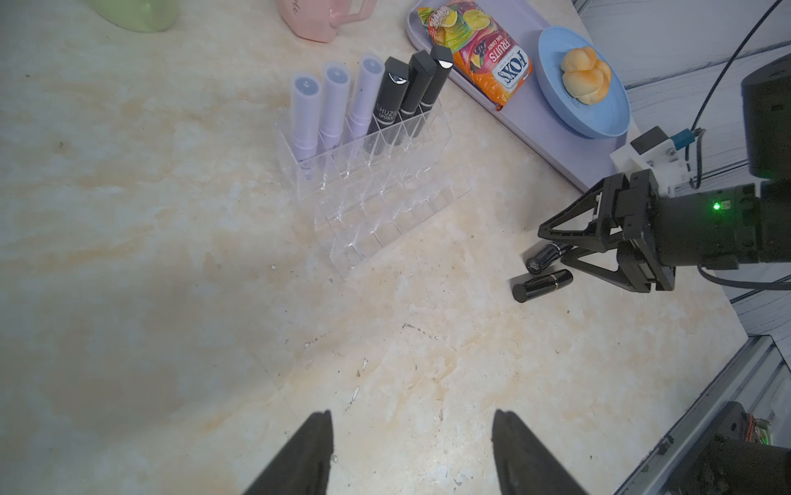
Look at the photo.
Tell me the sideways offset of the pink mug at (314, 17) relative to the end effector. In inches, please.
Left: 3in.
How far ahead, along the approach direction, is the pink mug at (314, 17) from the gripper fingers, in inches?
Around 11in.
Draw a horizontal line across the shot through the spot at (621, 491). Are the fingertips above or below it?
Above.
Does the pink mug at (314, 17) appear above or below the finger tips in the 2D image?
Above.
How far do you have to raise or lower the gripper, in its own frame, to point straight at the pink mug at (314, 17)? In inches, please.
Up: 6in.
